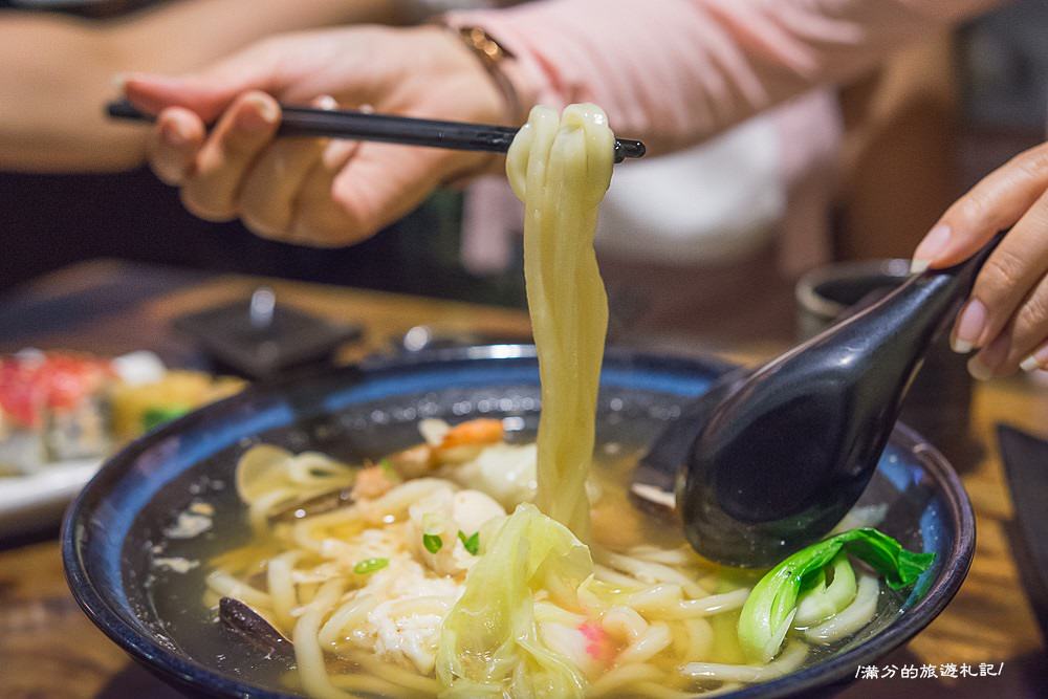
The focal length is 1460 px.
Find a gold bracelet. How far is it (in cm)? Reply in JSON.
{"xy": [492, 63], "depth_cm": 57.8}
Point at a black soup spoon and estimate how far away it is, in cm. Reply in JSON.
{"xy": [804, 426], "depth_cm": 38.5}
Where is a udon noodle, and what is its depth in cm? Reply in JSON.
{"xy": [563, 290], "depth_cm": 39.6}
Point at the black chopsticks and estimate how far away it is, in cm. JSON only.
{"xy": [387, 129], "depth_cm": 41.1}
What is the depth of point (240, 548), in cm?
42.4
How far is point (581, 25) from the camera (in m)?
0.62
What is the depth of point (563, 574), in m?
0.37
